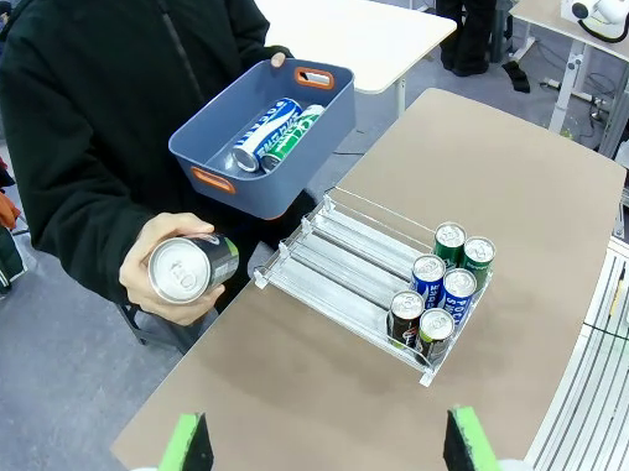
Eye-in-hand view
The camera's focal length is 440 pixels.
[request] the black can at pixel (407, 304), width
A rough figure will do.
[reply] 5 cm.
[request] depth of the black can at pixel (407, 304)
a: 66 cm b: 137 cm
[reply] a: 66 cm
